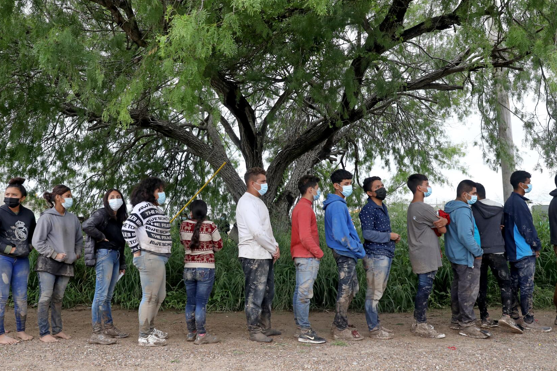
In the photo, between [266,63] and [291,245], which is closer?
[291,245]

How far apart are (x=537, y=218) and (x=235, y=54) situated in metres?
6.58

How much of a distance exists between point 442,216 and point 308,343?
2.01 m

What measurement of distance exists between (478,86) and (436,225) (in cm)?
358

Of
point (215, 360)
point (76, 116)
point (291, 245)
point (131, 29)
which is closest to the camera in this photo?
point (215, 360)

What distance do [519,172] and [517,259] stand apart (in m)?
0.98

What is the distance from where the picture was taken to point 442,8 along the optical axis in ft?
21.3

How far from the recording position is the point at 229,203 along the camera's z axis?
1138cm

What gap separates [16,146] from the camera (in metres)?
7.45

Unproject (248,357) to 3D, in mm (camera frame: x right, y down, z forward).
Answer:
(-267, 1512, 4472)

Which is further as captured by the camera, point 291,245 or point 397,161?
point 397,161

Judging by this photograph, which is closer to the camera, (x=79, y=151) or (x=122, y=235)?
(x=122, y=235)

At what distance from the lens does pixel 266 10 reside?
4.55m

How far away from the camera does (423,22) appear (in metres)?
7.33

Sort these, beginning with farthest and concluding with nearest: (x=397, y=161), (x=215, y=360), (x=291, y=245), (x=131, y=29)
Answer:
1. (x=397, y=161)
2. (x=131, y=29)
3. (x=291, y=245)
4. (x=215, y=360)

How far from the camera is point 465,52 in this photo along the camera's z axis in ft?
24.9

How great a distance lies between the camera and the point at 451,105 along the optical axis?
10009 mm

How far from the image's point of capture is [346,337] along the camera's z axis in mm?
5193

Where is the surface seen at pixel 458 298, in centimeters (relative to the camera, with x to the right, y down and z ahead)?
(191, 120, 550)

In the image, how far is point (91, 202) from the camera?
33.4ft

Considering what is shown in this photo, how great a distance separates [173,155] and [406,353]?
781cm

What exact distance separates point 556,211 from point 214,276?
150 inches

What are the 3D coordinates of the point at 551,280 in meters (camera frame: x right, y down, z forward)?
(4.00, 1.40, 7.67)
